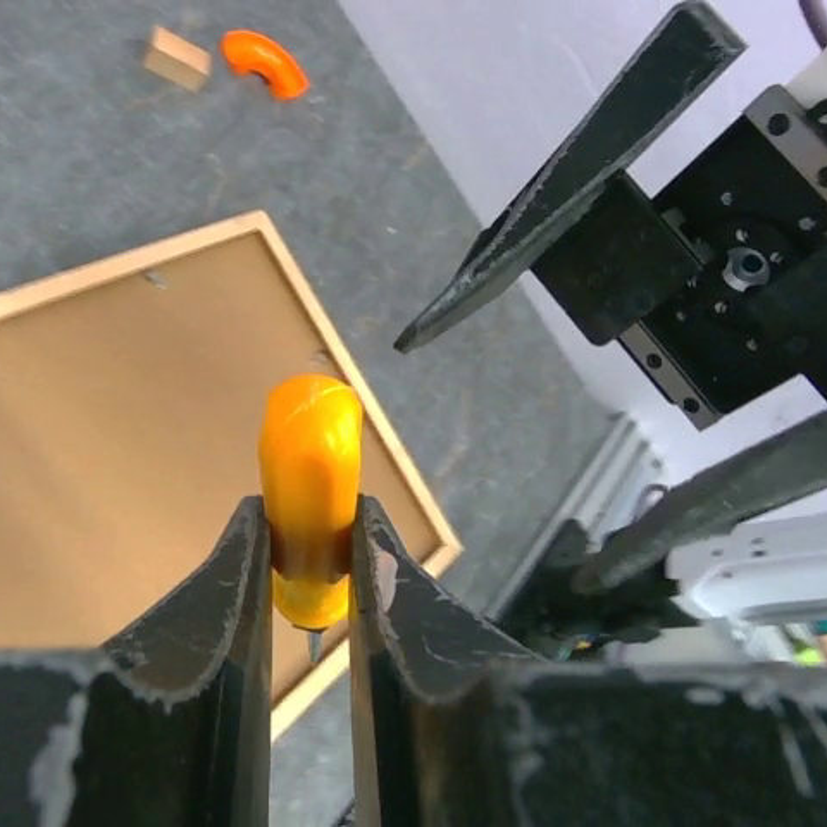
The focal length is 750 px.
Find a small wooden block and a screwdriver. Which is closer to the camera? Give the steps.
Small wooden block: pixel (178, 57), depth ≈ 61.6 cm
Screwdriver: pixel (310, 457), depth ≈ 11.8 cm
Comparison: 11.8 < 61.6
Closer: screwdriver
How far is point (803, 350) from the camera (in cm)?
22.3
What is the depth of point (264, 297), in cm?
61.6
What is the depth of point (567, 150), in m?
0.216
